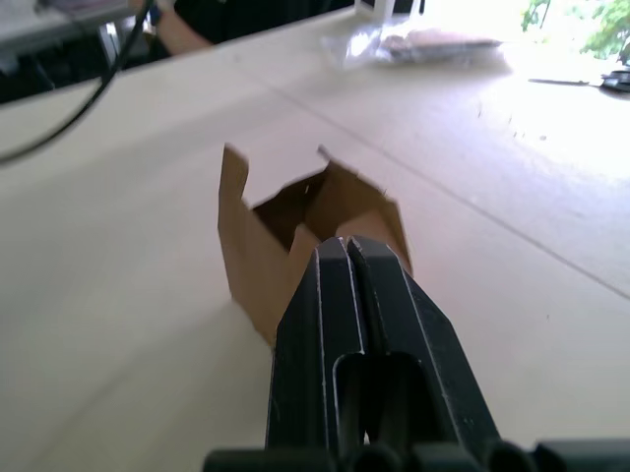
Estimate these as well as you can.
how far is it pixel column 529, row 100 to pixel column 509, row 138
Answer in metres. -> 0.100 metres
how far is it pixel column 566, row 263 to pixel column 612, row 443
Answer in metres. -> 0.267 metres
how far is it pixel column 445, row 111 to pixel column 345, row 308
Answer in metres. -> 0.434 metres
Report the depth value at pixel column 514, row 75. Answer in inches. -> 20.2 inches
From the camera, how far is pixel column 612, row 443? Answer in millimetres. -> 51 millimetres
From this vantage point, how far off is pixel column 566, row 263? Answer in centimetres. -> 27.7 centimetres
